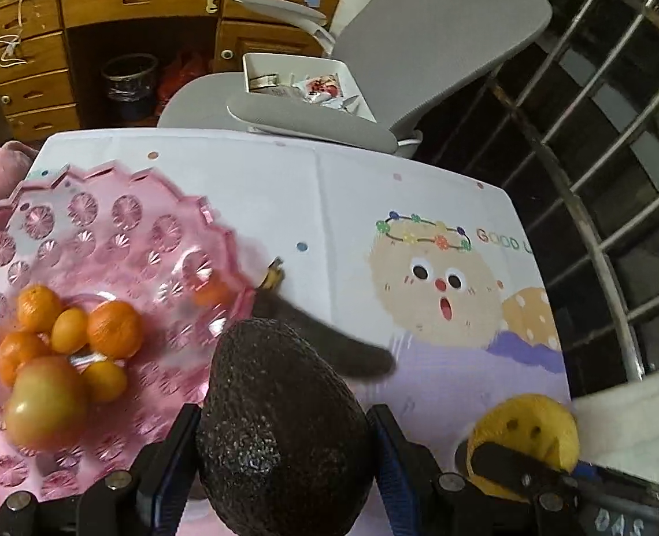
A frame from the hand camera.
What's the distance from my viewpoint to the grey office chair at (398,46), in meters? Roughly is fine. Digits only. 0.58
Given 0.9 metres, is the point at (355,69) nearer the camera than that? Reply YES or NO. YES.
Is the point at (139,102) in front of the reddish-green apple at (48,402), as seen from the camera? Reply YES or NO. NO.
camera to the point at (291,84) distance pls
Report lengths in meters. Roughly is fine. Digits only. 0.80
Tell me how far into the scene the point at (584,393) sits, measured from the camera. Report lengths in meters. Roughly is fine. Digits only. 0.44
